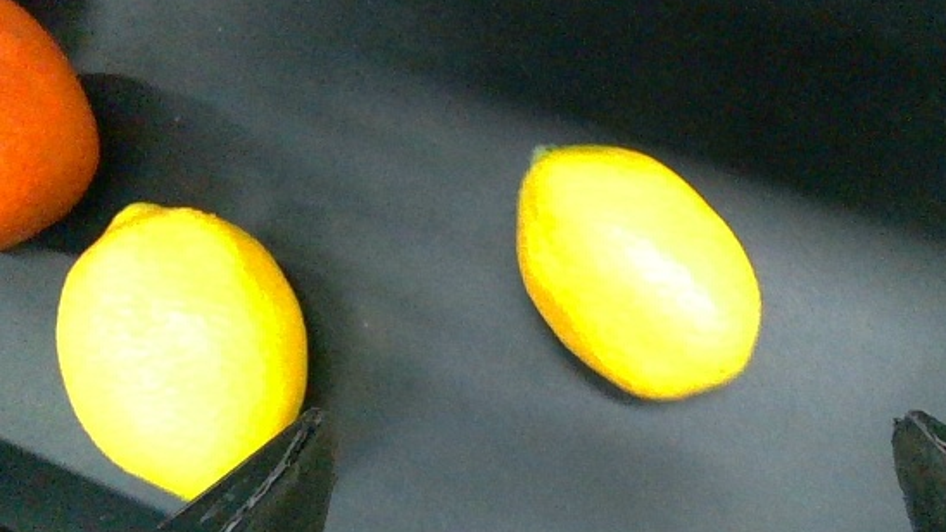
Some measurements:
how far ahead of the gripper tips is the orange fruit along its axis
Measure in centimetres. A rough figure will do. Answer: approximately 14 cm
how much left or right till im lined up with the orange fruit
Measure in centimetres. A rough figure will do. Answer: 18 cm to the left
Is the lemon located at the right of the gripper, in this picture? Answer: yes
